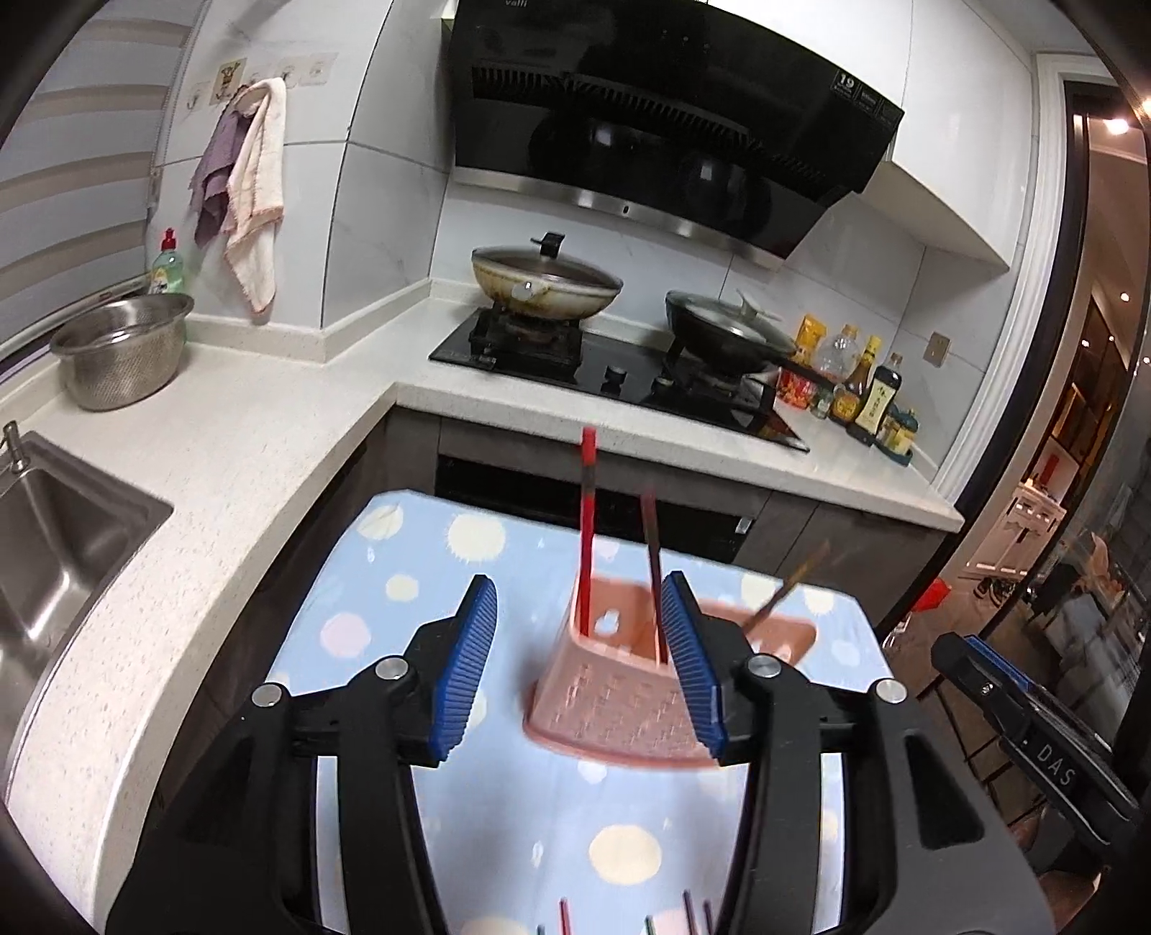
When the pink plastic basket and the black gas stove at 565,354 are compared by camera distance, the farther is the black gas stove.
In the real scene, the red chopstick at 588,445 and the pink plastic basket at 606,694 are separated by 6.1in, point to point.
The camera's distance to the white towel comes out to 17.0in.
